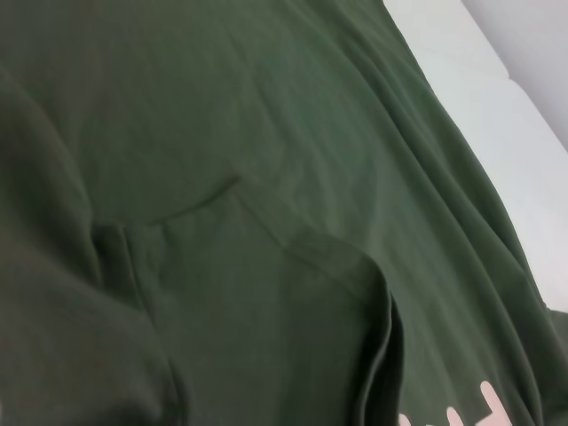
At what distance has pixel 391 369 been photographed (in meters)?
0.23

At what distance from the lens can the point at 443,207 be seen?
0.37 metres

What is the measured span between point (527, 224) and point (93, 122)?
38.9 centimetres

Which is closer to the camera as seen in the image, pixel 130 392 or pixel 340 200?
pixel 130 392

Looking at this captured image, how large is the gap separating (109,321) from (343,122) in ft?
0.77

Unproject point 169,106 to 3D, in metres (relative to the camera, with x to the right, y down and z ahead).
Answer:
(-0.051, -0.052, 0.256)

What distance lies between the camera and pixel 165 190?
0.741 feet

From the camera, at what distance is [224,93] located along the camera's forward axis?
29.0 centimetres

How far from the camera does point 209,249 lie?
222mm

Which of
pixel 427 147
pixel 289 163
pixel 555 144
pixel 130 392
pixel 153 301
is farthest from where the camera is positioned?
pixel 555 144

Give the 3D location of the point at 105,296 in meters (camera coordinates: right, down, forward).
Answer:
(-0.055, 0.026, 0.173)

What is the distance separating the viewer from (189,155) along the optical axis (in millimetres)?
246

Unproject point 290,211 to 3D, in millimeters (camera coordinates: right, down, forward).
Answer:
(6, -2, 270)

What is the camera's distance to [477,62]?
662mm

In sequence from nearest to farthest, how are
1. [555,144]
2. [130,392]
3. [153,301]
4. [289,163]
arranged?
[130,392]
[153,301]
[289,163]
[555,144]

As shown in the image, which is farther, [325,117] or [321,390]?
[325,117]

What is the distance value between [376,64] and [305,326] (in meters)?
0.27

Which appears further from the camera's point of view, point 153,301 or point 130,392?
point 153,301

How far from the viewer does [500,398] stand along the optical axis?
0.970 feet

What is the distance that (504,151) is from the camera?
54.5 cm

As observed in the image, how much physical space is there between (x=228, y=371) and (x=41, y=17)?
16.9cm

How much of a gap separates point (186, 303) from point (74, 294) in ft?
0.15

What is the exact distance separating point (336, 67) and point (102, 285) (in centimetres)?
26.7
